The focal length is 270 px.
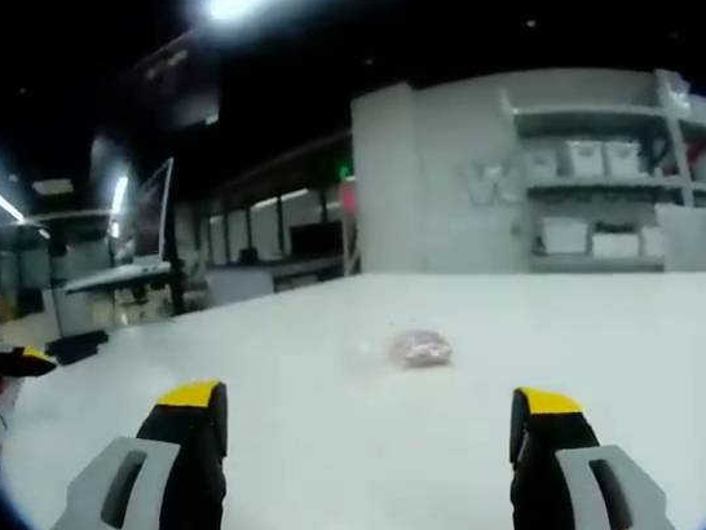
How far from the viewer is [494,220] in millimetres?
2340

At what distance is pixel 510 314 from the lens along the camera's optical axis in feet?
1.422

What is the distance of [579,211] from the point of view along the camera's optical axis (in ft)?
5.935

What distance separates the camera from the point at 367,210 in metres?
2.744

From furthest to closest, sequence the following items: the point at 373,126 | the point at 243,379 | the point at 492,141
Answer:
the point at 373,126, the point at 492,141, the point at 243,379

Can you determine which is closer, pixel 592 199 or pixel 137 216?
pixel 137 216

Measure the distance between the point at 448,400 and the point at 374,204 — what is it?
8.511 ft

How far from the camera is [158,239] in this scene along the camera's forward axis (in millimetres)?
493

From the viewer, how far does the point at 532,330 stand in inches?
13.42

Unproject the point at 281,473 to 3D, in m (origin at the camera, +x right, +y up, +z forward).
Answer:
(-0.049, -0.140, 0.139)

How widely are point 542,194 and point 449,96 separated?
142.9 cm

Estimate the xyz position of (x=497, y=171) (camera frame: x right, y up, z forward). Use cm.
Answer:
(138.8, 90.8, 227.0)

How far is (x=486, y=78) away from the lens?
7.077ft

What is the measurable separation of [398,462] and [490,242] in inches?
102.19

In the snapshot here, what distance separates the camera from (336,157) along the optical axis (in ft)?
11.047

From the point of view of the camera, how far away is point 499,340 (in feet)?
1.079

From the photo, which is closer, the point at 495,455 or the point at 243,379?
the point at 495,455

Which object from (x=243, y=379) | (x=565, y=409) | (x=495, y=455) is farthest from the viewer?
(x=243, y=379)

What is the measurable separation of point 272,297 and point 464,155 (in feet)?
7.977

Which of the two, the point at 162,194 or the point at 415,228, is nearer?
the point at 162,194

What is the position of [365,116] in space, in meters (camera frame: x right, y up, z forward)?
(0.124, 1.615, 2.670)

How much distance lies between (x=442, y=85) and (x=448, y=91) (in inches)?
3.68

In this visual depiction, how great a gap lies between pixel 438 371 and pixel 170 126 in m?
0.715
